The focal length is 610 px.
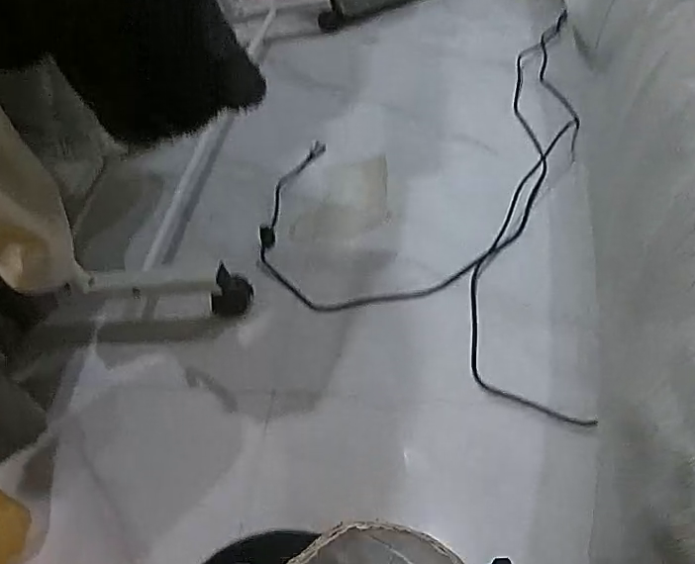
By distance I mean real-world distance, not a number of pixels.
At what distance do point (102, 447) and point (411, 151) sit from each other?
1.750 ft

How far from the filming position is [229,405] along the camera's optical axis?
2.035 feet

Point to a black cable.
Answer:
(513, 226)

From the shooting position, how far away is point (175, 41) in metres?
0.392

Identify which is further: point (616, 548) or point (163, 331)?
point (163, 331)

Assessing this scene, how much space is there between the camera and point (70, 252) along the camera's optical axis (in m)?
0.422

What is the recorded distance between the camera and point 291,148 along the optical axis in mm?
865

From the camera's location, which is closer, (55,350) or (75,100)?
(75,100)

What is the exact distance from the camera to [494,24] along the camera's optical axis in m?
0.980

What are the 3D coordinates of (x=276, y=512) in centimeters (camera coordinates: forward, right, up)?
(53.4, -6.8, -21.2)

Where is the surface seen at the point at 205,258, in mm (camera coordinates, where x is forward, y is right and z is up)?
(763, -180, 33)

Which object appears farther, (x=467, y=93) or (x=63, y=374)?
(x=467, y=93)

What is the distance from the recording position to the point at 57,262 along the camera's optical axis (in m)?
0.405

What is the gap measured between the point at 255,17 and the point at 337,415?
33.76 inches

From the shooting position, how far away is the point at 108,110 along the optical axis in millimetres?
448

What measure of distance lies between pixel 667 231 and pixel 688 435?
10.7 centimetres

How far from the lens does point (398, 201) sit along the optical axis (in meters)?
0.746

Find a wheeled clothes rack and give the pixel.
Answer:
[175, 290]

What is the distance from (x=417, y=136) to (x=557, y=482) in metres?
0.508
